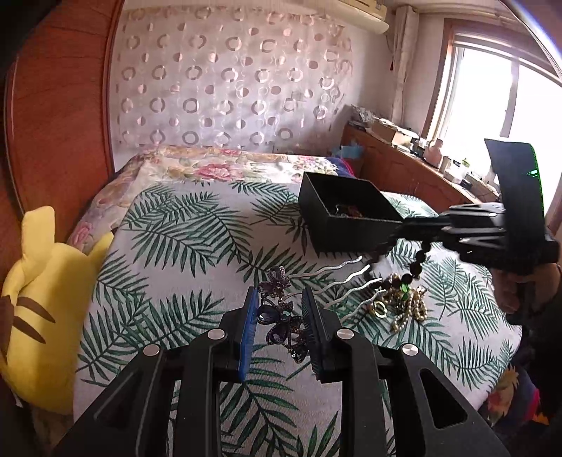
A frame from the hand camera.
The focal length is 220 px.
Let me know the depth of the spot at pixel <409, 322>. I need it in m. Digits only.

0.21

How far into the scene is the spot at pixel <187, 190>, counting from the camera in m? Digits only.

0.35

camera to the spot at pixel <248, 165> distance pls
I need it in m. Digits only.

1.24

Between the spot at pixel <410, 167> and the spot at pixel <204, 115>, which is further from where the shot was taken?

spot at pixel <204, 115>

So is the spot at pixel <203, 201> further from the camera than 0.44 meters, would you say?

No

